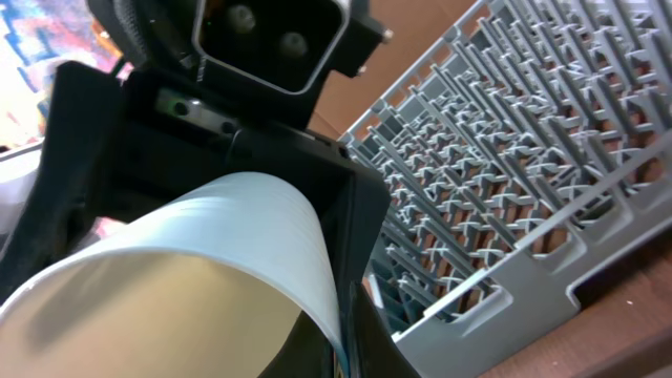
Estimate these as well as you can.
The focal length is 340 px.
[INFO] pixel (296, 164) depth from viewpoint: 141 millimeters
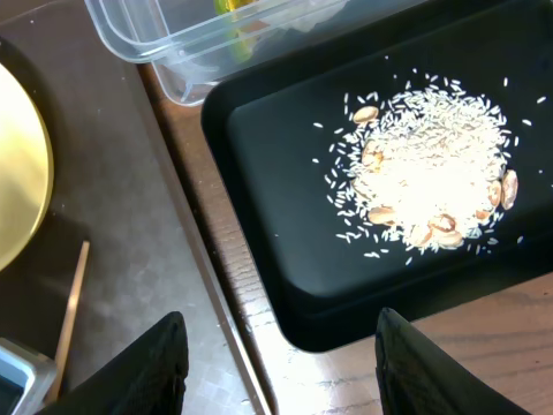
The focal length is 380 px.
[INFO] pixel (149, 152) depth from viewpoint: 276 millimeters
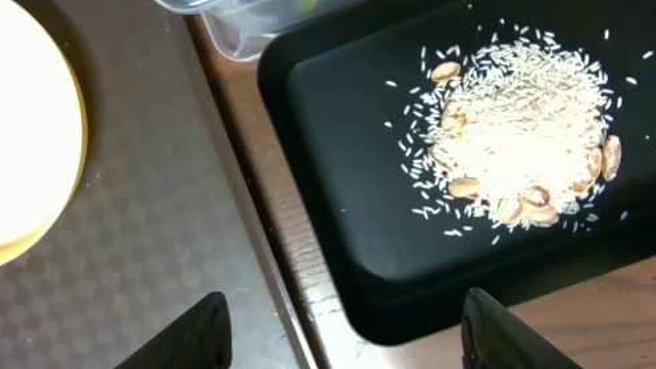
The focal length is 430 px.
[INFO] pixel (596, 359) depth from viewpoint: 284 millimeters
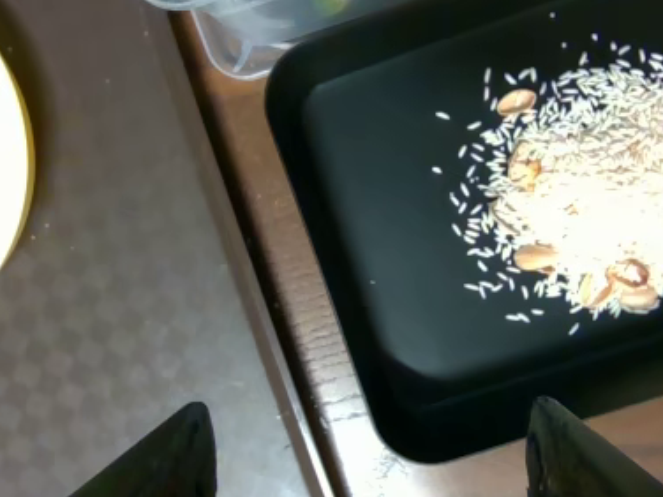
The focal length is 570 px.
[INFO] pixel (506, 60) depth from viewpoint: 262 millimeters
